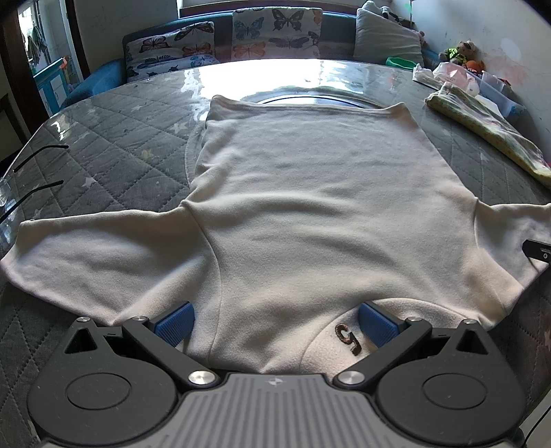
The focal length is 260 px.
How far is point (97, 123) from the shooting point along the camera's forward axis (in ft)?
1.05

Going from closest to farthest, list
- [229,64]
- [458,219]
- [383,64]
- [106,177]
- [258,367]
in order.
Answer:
[258,367] < [458,219] < [106,177] < [229,64] < [383,64]

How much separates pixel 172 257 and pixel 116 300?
54mm

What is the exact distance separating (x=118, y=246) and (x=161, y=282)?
5.8 cm

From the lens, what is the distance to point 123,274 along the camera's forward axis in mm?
168

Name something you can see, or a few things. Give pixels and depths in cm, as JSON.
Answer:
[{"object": "quilted table", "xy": [114, 145], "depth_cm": 27.5}, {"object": "cream sweater", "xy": [310, 214], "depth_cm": 20.1}]

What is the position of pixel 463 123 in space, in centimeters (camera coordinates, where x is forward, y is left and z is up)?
(33.3, -33.4, 21.4)

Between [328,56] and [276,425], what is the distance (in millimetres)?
2038

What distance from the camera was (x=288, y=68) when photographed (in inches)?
16.82

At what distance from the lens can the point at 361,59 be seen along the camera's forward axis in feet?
4.78

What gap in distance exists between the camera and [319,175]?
23.4 cm

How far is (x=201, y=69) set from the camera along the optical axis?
437 mm

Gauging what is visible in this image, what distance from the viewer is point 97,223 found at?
0.19 m

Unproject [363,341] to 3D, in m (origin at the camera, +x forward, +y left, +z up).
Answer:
(0.134, -0.049, -0.057)

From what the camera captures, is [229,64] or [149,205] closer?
[149,205]

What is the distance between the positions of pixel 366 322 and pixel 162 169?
23.5 centimetres

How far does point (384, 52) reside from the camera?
54.25 inches

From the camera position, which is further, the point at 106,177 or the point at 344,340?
the point at 106,177
